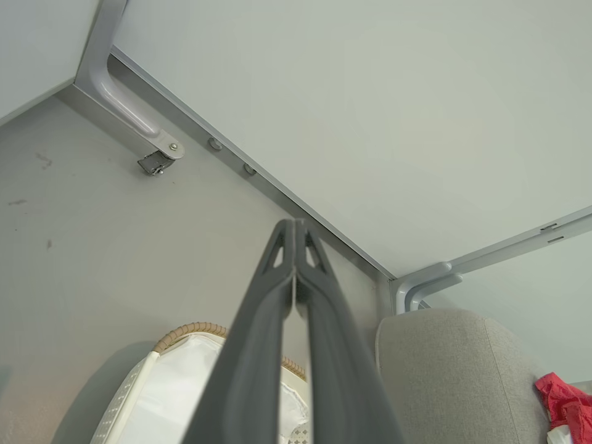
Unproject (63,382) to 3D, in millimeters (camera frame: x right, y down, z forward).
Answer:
(-291, 202, 359)

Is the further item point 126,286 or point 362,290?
point 362,290

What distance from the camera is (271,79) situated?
1.808ft

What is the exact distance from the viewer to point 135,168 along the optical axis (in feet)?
1.841

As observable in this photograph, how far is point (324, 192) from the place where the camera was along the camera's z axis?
728 millimetres

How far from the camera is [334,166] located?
67.2cm

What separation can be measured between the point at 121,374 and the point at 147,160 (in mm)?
345

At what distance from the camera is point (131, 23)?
507 millimetres

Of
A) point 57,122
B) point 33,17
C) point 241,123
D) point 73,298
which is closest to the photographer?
point 33,17

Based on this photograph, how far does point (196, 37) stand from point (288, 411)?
0.634 meters

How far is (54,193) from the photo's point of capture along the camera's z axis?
443 mm

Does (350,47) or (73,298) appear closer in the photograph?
(73,298)

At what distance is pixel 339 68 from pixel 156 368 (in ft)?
1.756

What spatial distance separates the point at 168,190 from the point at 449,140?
1.849ft

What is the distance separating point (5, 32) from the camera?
0.266 m

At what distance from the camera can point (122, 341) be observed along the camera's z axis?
0.426 meters

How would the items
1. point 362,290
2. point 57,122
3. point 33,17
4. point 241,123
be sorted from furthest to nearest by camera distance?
1. point 362,290
2. point 241,123
3. point 57,122
4. point 33,17

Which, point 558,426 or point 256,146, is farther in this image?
point 256,146

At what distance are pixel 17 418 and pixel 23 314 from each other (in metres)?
0.118

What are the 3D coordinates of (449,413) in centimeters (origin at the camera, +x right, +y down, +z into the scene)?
(24.5, 30.5, 48.4)

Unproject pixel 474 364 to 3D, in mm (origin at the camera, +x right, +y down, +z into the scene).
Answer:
(300, 240, 513)

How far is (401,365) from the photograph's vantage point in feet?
1.920

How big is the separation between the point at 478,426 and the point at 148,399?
1.549 feet
